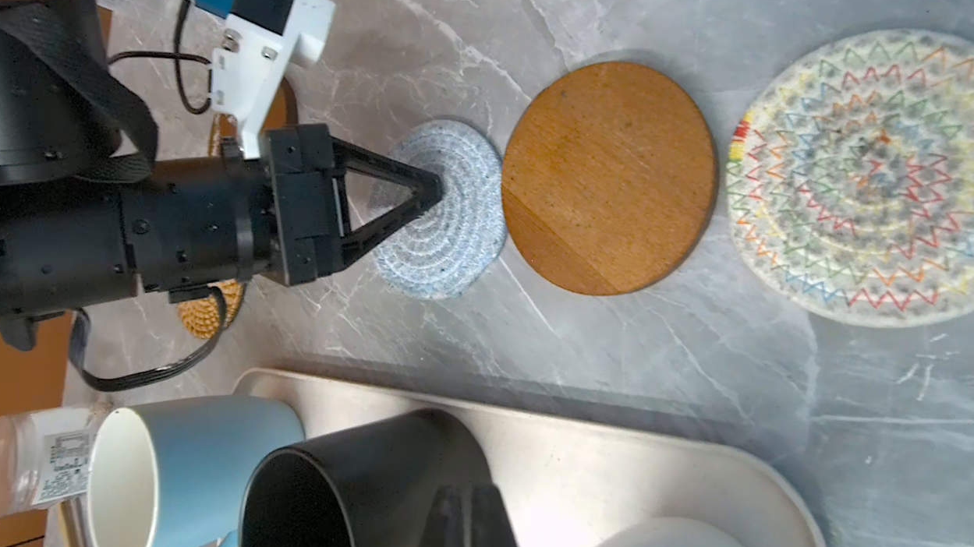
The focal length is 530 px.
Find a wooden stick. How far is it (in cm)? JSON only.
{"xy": [69, 524], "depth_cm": 53.2}
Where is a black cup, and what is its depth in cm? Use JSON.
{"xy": [340, 494], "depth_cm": 21.2}
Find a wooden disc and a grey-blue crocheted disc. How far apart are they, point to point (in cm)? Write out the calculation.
Wooden disc: at (610, 160), depth ≈ 25.6 cm
Grey-blue crocheted disc: at (444, 248), depth ≈ 31.1 cm
Difference in the image plane ≈ 9.5 cm
Depth difference = 31.1 − 25.6 = 5.5 cm
Total distance = √(difference in the image plane² + depth difference²) = √(9.5² + 5.5²) = 11.0 cm
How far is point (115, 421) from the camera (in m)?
0.31
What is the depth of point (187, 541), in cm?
29.2
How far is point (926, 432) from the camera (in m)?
0.19
